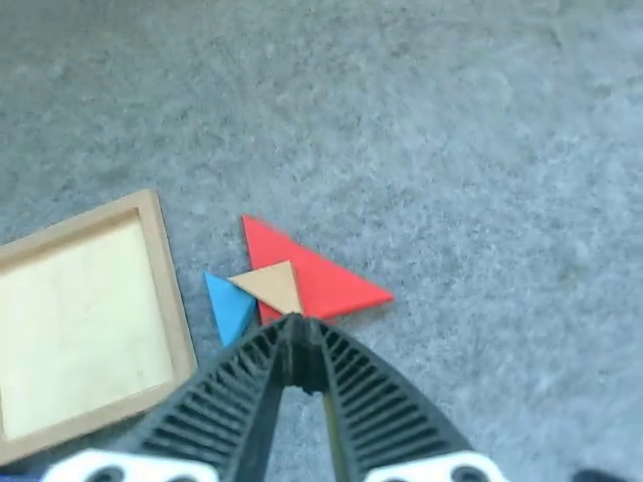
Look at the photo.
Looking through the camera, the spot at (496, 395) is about 211 millimetres away.
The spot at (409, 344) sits 223 millimetres from the camera.
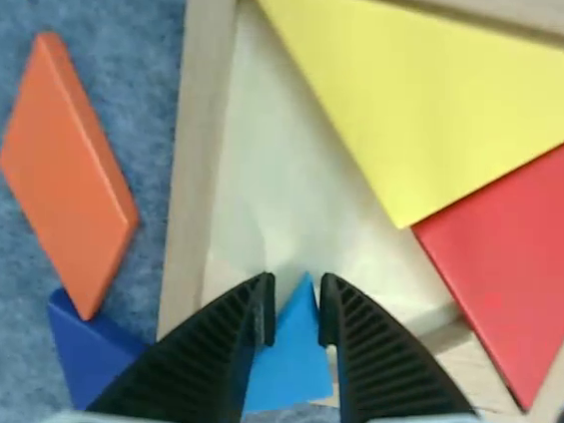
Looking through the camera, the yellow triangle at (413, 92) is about 98 millimetres away.
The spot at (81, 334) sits 132 millimetres from the camera.
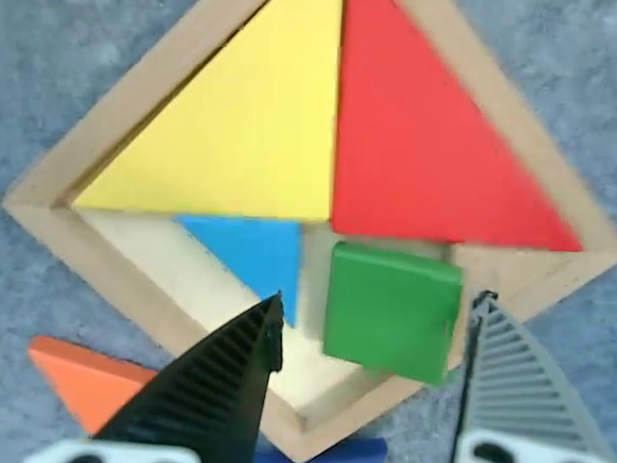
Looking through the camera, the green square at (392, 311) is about 131 millimetres away.
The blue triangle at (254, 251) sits 132 millimetres from the camera.
